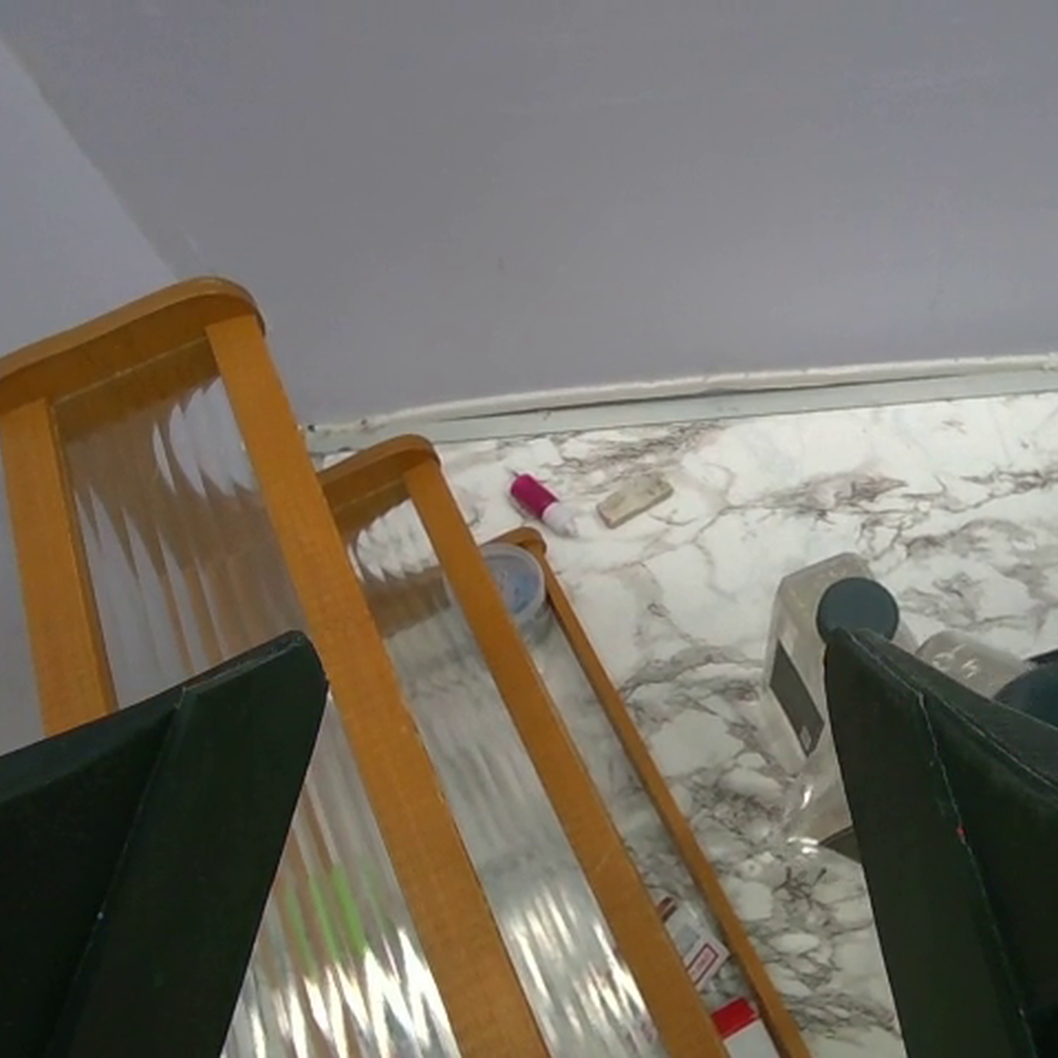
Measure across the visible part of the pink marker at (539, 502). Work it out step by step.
Actual span ≈ 6.0 cm
Opposite edges: (513, 481), (576, 533)
Span in the image = √((576 - 513)² + (533 - 481)²) = 82 px
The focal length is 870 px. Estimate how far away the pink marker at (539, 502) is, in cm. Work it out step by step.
Depth = focal length · actual span / span in the image = 870 · 6.0 / 82 = 63.7 cm
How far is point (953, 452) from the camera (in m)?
0.632
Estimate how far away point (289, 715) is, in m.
0.134
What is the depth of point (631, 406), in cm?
67.9
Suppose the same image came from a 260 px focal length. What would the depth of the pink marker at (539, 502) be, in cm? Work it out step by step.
Depth = focal length · actual span / span in the image = 260 · 6.0 / 82 = 19.0 cm
